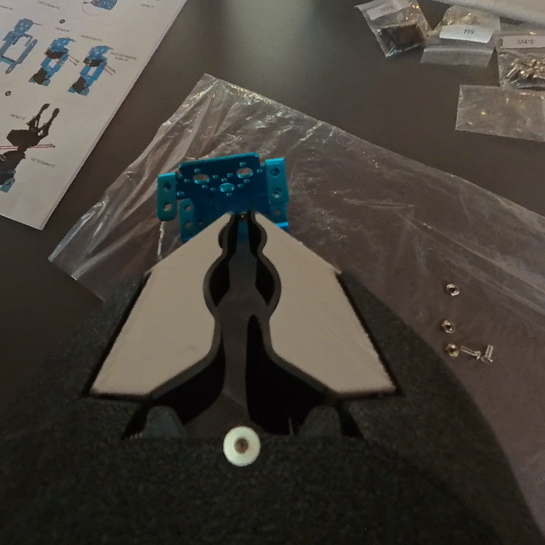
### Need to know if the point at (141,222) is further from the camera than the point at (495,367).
Yep

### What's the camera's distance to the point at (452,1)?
229 mm

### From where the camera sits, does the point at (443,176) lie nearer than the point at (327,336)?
Nope

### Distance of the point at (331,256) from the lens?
184 mm

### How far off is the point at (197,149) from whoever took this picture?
206 mm

